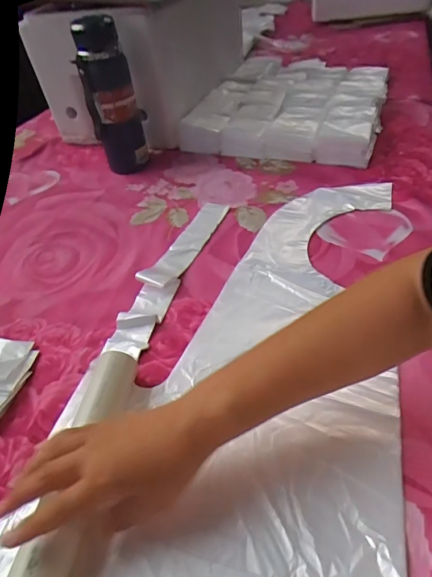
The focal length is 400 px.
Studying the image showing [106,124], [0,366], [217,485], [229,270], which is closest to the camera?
[217,485]

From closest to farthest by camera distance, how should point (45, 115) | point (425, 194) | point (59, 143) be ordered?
1. point (425, 194)
2. point (59, 143)
3. point (45, 115)

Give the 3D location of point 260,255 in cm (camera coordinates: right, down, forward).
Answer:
(5.9, -4.3, 52.4)

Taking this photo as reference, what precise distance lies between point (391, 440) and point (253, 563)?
14.9cm

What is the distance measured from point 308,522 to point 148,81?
27.55 inches

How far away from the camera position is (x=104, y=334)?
45.6 centimetres

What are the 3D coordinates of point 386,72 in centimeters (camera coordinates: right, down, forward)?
(36.2, -45.7, 84.2)

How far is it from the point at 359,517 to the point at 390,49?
3.614 feet

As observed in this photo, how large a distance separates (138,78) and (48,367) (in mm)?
526

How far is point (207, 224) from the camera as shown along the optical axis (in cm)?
58.5

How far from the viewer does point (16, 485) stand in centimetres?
28.1

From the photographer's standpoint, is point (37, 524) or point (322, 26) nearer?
point (37, 524)

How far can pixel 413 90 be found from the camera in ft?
2.628

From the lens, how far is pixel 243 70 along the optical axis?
853 millimetres

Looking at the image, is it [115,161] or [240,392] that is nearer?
[240,392]

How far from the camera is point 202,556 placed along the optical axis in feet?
0.947

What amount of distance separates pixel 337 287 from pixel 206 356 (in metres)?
0.175

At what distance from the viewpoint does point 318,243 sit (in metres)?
0.532

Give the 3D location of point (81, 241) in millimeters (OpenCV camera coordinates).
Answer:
(-199, -69, 586)

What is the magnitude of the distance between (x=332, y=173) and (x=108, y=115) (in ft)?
1.236

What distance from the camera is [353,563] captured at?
27.9 cm

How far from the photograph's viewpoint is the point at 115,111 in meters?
0.640

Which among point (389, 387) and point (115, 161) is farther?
point (115, 161)
